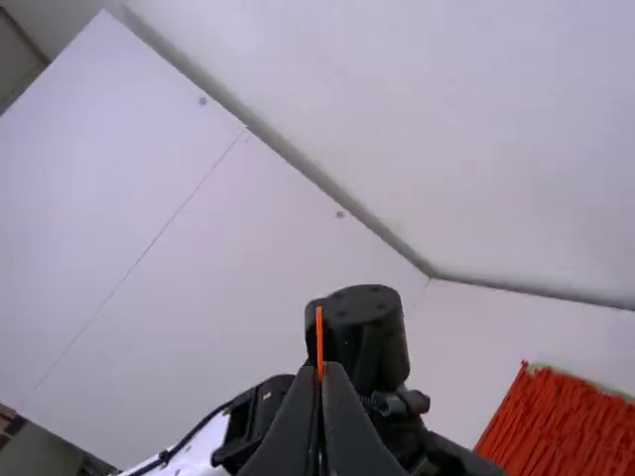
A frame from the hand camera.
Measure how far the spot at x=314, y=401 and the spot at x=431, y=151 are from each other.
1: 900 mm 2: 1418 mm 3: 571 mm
3
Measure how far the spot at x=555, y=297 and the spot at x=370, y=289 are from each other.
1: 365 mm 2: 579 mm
2
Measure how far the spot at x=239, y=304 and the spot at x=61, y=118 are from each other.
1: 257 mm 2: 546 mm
2
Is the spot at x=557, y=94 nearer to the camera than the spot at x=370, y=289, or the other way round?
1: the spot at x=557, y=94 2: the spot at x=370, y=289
2
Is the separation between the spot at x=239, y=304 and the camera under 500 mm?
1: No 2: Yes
1
